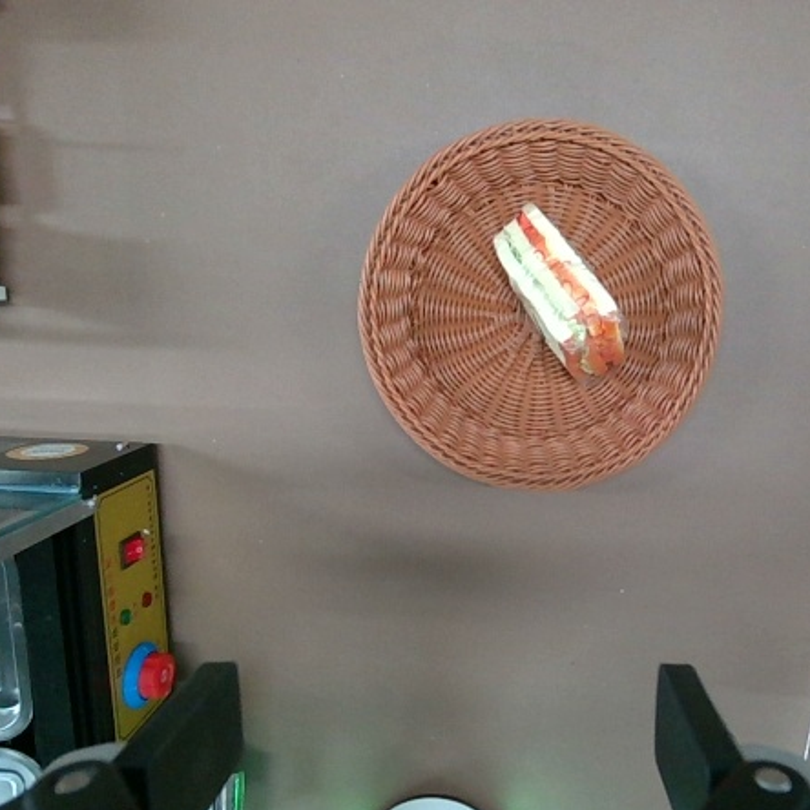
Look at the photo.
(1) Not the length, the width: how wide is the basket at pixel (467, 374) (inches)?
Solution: It measures about 11.5 inches.
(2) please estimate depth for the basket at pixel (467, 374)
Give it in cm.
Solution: Roughly 62.7 centimetres from the viewpoint.
